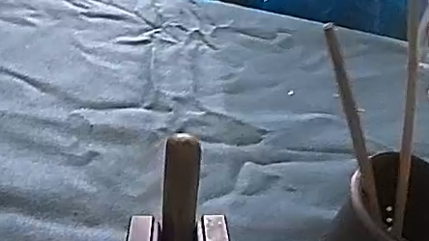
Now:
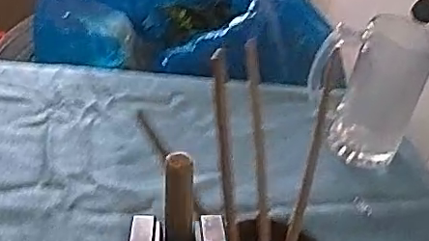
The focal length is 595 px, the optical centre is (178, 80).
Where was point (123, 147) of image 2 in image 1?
[231, 75]
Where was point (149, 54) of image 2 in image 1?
out of view
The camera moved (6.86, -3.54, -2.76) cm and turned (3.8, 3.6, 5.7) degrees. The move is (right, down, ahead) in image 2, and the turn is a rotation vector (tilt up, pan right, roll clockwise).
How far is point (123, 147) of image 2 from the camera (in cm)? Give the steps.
Match in image 1: (231, 75)
Lens distortion: small
Without the rotation = (231, 75) rotated by (-3.8, -3.6, -5.7) degrees = (195, 111)
Disparity in x = 195 - 123 = 72 px
Pixels from centre = 195 - 178 = 17 px
Depth = (focal length * move right - pixels from centre * move ahead) / disparity = (595 * 6.86 - 17 * (-2.76)) / 72 = (4081.7 - (-46.92)) / 72 = 4128.62 / 72 = 57.3 cm
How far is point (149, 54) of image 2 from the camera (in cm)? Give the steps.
Match in image 1: out of view, so can't triangulate
Estimated depth: about 93.8 cm
